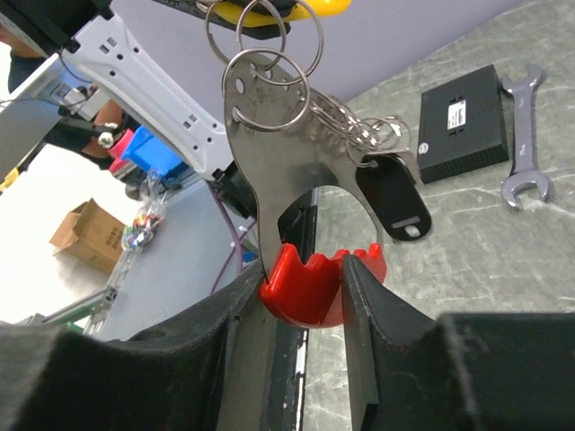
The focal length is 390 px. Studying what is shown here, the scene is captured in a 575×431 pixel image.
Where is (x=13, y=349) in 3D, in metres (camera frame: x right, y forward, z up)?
(-0.023, 0.035, -0.011)

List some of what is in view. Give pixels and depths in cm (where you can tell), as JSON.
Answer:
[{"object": "red curved plastic strip", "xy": [314, 290], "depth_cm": 13.1}, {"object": "dark tag", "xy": [395, 199]}]

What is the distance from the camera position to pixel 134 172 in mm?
1508

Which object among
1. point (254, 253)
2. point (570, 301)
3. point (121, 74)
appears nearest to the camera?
point (570, 301)

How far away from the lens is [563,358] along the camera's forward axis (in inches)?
1.16

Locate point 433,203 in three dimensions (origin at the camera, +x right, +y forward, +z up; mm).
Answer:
(168, 435, 14)

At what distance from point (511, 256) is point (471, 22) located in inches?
18.10

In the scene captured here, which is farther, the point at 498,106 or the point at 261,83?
the point at 498,106

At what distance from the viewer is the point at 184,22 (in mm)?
678

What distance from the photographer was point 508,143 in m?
0.412

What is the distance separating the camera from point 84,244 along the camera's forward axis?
2.595 m

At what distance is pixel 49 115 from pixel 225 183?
64.0cm

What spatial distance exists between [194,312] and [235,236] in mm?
546

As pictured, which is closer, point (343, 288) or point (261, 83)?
point (261, 83)

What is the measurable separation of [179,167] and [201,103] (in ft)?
0.922

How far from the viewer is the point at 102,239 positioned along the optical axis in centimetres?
270.8

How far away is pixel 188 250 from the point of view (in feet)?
2.467

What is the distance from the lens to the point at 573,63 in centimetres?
42.3
